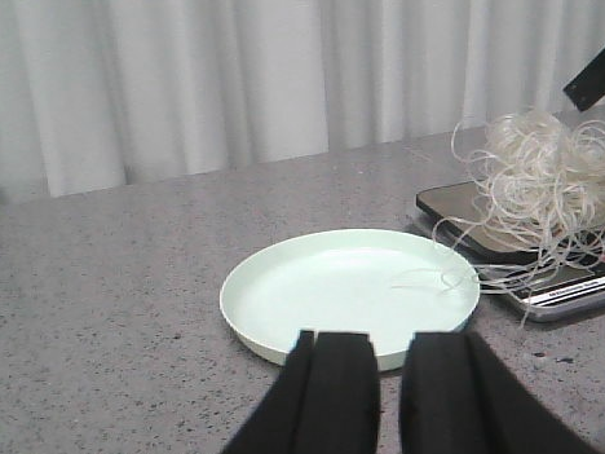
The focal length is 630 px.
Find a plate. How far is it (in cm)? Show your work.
Pixel: (387, 285)
Edges: (221, 289), (474, 305)
Span in pixels = √((474 - 221)² + (305 - 289)²) = 254 px
Actual span ≈ 18.3 cm
Depth = focal length · actual span / span in pixels = 630 · 18.3 / 254 = 45.4 cm
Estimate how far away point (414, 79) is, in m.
0.88
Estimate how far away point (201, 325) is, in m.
0.45
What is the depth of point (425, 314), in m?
0.45
